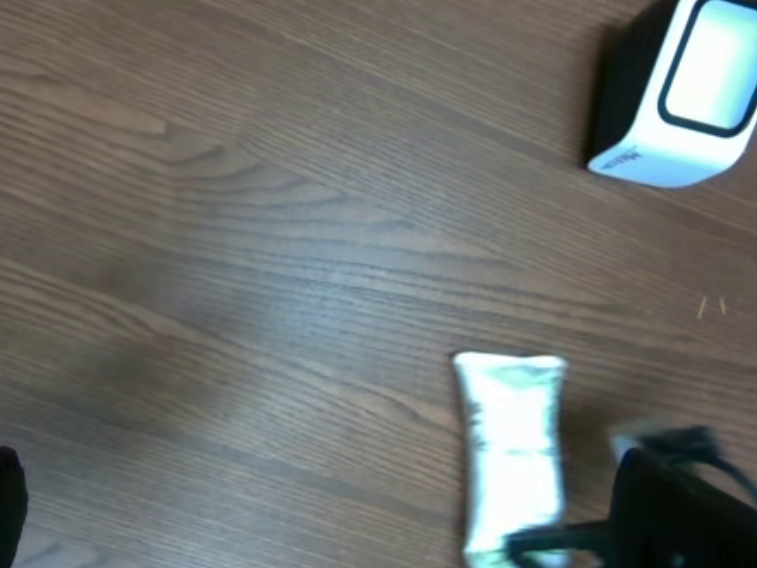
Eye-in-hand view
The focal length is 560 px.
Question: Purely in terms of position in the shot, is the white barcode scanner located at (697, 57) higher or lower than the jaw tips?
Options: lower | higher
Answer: higher

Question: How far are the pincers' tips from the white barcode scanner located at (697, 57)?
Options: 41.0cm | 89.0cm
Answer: 41.0cm

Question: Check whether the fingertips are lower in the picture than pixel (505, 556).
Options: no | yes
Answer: no

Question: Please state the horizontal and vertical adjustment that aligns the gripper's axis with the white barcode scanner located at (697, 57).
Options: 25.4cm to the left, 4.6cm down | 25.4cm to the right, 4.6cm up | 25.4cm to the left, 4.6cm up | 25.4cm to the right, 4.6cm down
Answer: 25.4cm to the right, 4.6cm up

